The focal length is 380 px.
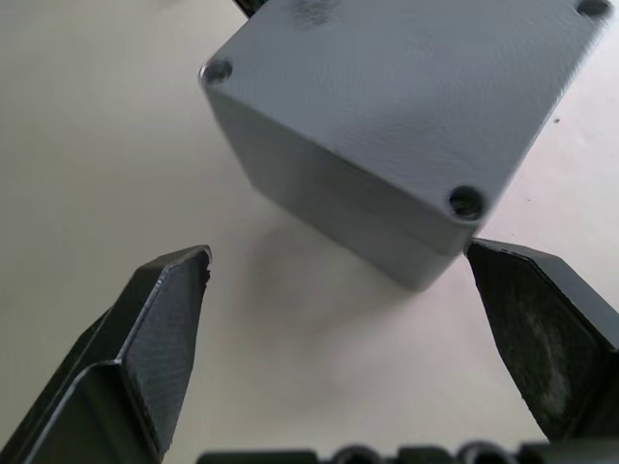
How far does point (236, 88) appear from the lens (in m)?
0.09

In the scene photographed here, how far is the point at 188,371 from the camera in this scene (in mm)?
84

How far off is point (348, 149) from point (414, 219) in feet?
0.07

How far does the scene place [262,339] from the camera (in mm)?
123

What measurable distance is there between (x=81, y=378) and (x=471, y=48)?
0.10 meters

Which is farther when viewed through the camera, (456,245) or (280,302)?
(280,302)

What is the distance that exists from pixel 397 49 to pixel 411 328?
83 millimetres

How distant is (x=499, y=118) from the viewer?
0.08 m

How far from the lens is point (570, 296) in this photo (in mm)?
65

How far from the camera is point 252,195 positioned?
0.472ft

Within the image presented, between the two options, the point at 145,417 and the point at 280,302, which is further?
the point at 280,302

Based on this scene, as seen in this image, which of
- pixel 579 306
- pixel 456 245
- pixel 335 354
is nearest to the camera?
pixel 579 306

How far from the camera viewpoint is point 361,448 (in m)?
0.05

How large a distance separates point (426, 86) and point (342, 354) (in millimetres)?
82

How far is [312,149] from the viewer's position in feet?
0.28

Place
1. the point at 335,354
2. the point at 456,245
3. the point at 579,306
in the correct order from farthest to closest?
the point at 335,354 > the point at 456,245 > the point at 579,306

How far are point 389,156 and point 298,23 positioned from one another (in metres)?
0.04

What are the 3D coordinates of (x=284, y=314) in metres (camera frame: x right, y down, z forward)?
(-0.008, 0.028, 0.127)

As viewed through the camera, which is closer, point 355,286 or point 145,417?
point 145,417

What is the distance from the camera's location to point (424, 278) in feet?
0.37

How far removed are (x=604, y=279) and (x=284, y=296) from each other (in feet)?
0.35

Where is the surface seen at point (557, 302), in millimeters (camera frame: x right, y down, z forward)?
(44, 13, 66)

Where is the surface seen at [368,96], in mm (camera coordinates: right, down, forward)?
(14, -31, 87)
